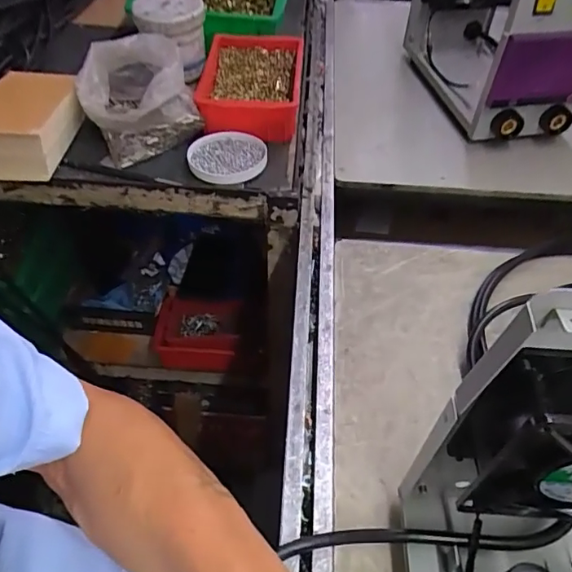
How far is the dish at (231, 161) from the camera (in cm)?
64.3
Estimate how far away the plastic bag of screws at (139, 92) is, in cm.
65.0
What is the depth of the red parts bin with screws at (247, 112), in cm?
70.0
